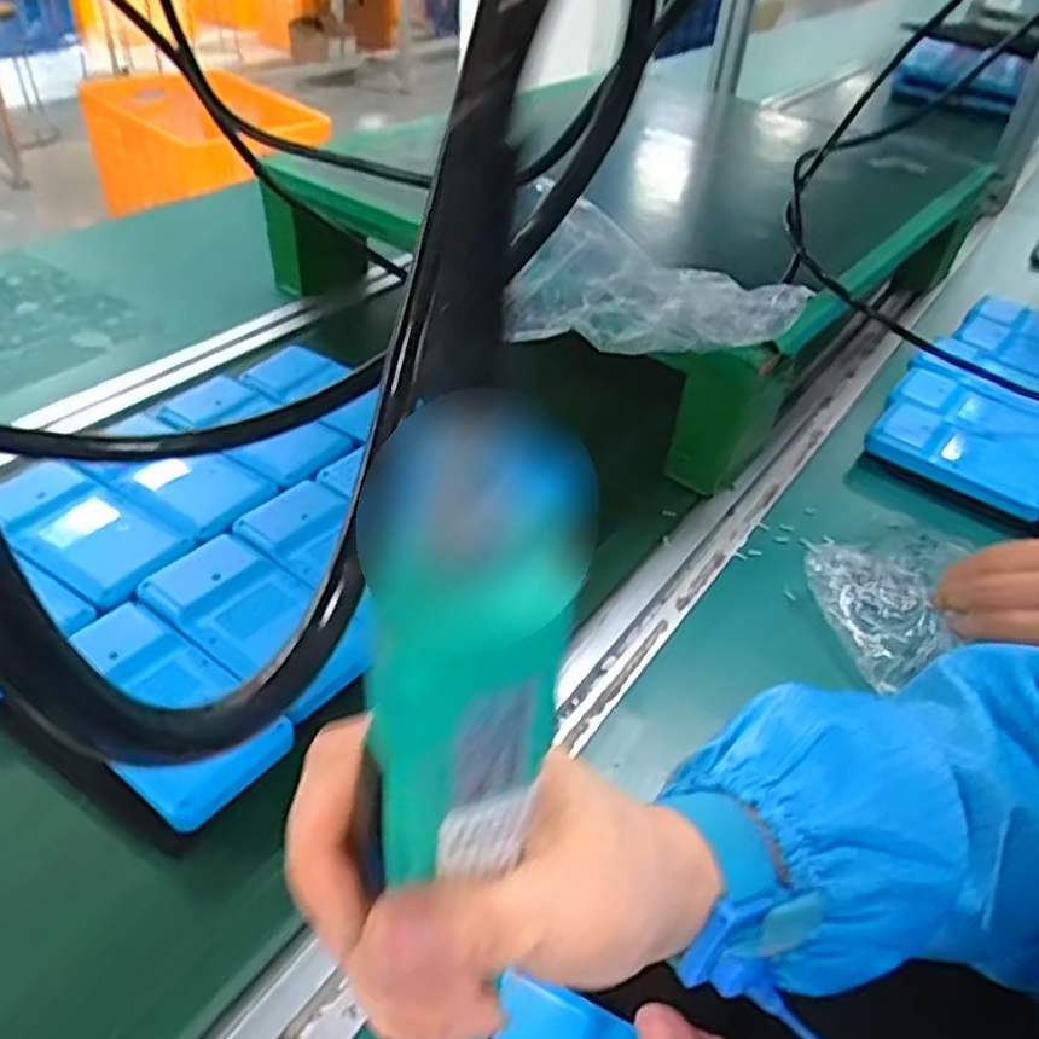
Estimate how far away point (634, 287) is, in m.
0.478
